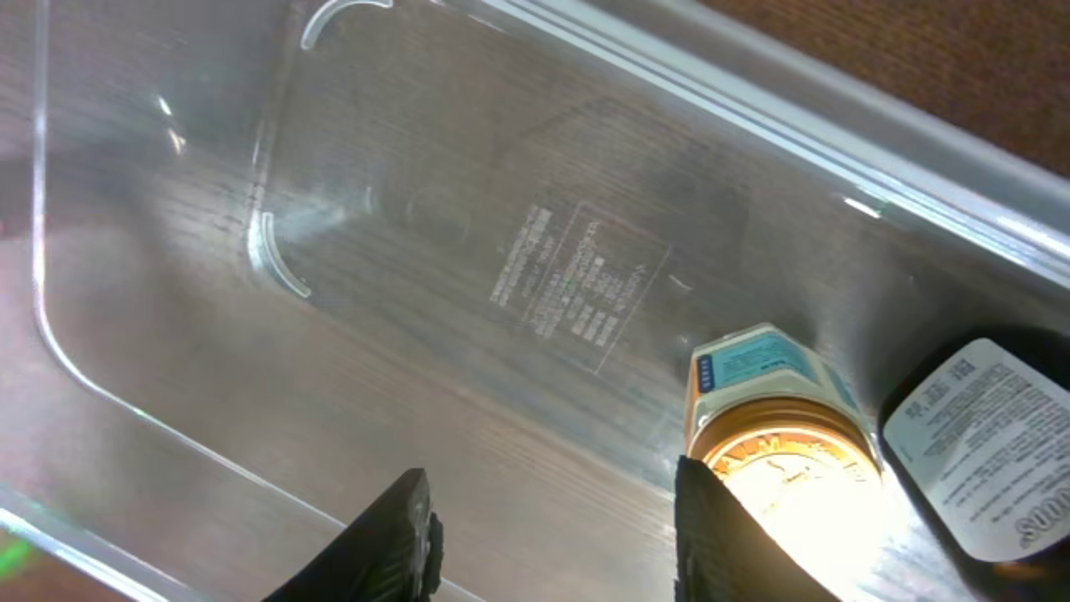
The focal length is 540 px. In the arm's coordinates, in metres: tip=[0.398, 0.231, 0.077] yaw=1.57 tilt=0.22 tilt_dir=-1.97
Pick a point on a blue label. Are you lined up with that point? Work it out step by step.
Blue label: pixel (766, 353)
Going straight down, the gripper lands at: (585, 322)
Offset right in the image ≈ 0.049 m
Offset up in the image ≈ 0.007 m (measured in the arm's xy plane; from this camera angle, the point appears below the landing spot)
Image right, in the arm's axes = (cos(yaw), sin(yaw)) = (cos(1.57), sin(1.57)) = (0.001, 1.000)
Image up, in the arm's axes = (-sin(yaw), cos(yaw)) = (-1.000, 0.001)
Move = offset right * image right + offset up * image up = 0.049 * (0.001, 1.000) + 0.007 * (-1.000, 0.001) = (-0.007, 0.049) m
New position = tip + move = (0.398, 0.231) + (-0.007, 0.049) = (0.391, 0.280) m
Length of the move = sqrt((-0.007)^2 + 0.049^2) = 0.049 m
Lined up (within 0.02 m)? 0.049 >= 0.02, so no
